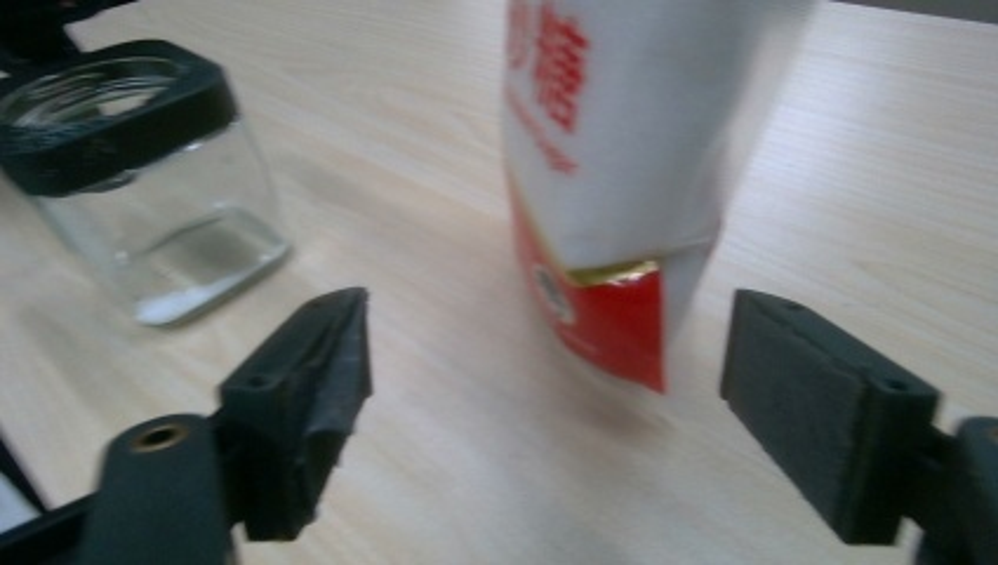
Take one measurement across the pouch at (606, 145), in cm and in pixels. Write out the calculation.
Real size ≈ 6.7 cm
Edge pixels: (503, 104), (731, 195)
Size in pixels = √((731 − 503)² + (195 − 104)²) = 245 px
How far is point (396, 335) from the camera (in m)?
0.198
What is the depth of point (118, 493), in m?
0.053
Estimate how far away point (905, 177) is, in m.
0.252
